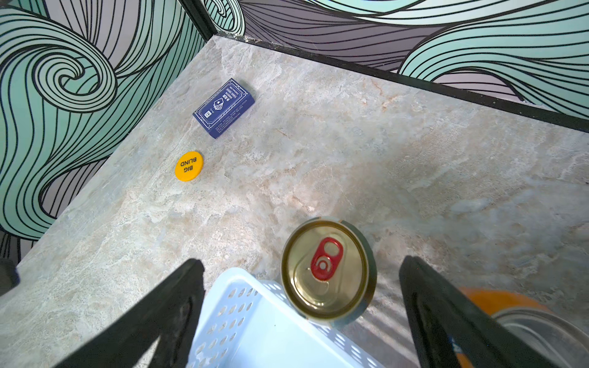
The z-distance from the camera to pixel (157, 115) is 43.7 cm.
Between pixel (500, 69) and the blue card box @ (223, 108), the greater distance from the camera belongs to the blue card box @ (223, 108).
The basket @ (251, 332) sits 21.5 cm from the camera.
